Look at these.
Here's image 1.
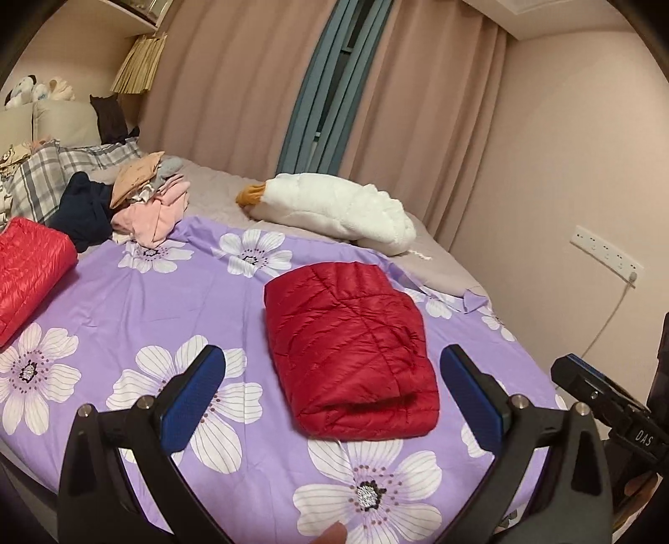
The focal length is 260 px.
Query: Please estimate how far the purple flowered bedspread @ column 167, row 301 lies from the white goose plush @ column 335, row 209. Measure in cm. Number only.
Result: 55.4
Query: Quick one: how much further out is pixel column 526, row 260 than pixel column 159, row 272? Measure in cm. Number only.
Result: 56.2
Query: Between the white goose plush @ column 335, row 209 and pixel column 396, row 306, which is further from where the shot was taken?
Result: white goose plush @ column 335, row 209
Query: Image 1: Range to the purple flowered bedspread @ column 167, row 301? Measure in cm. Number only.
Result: 44.5
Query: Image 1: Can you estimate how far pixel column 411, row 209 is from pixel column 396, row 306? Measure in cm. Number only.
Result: 136.0
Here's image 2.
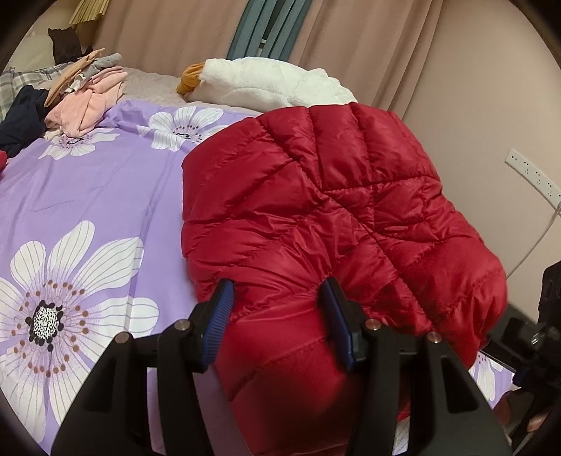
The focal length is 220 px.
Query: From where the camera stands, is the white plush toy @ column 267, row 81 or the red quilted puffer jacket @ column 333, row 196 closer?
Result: red quilted puffer jacket
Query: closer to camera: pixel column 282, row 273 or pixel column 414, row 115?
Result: pixel column 282, row 273
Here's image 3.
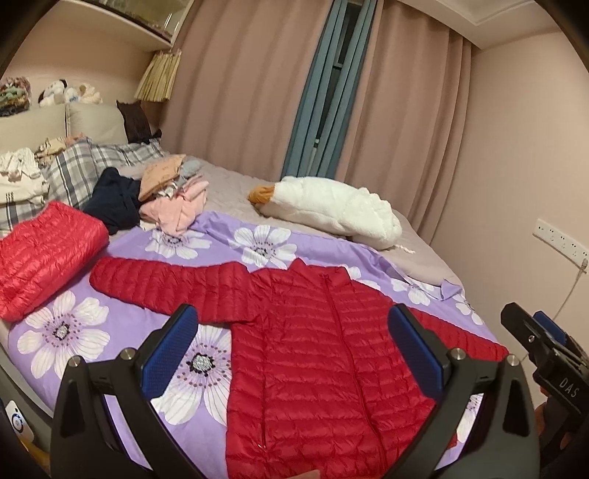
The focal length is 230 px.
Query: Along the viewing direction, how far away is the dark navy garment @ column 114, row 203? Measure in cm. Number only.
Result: 59.4
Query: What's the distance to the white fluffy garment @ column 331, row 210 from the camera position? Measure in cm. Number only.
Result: 82.1
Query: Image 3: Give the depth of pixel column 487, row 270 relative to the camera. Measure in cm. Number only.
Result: 98.2
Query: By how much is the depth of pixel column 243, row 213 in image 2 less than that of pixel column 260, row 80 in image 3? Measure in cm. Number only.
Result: 112.3
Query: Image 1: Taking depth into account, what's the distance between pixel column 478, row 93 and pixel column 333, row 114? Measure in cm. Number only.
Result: 102.3
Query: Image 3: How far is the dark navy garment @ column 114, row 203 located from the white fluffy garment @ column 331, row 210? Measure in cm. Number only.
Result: 79.8
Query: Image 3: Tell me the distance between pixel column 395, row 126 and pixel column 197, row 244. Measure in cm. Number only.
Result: 144.3
